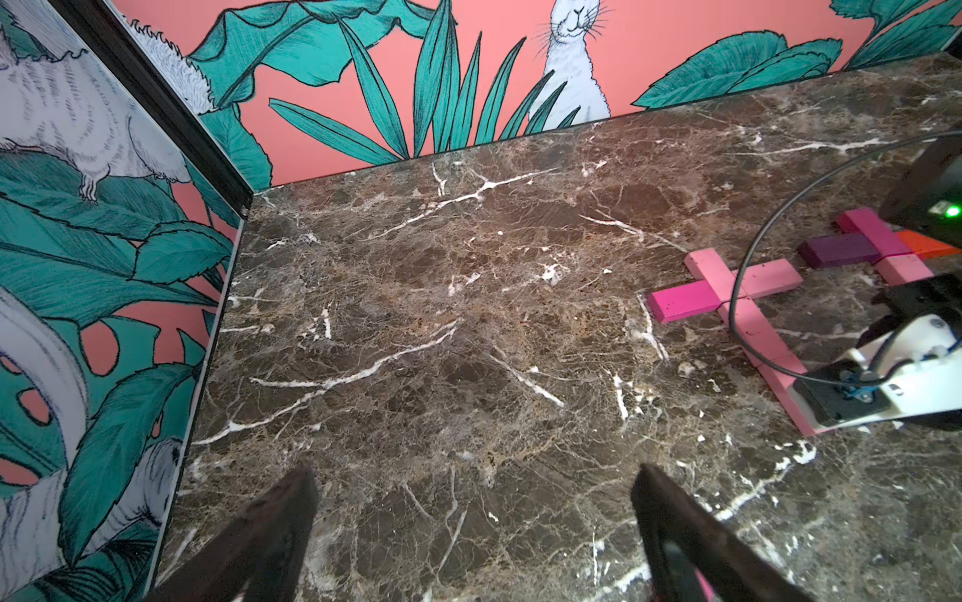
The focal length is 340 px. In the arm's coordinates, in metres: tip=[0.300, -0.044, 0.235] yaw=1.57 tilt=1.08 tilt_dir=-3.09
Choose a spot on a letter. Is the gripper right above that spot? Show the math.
Letter: pixel (728, 292)
Going straight down, the gripper lands at: (497, 520)
Error right in the picture ≈ 0.244 m
Error up in the picture ≈ 0.182 m
Picture right, in the arm's axes = (cos(yaw), sin(yaw)) = (cos(1.57), sin(1.57)) = (0.001, 1.000)
Picture up, in the arm's axes = (-sin(yaw), cos(yaw)) = (-1.000, 0.001)
Move = error right · picture right + error up · picture up = 0.244 · (0.001, 1.000) + 0.182 · (-1.000, 0.001) = (-0.182, 0.244) m
Goal = tip + move = (0.300, -0.044) + (-0.182, 0.244) = (0.118, 0.200) m
Length of the move = √((-0.182)² + 0.244²) = 0.304 m
Lined up (within 0.02 m)? 0.304 ≥ 0.02, so no
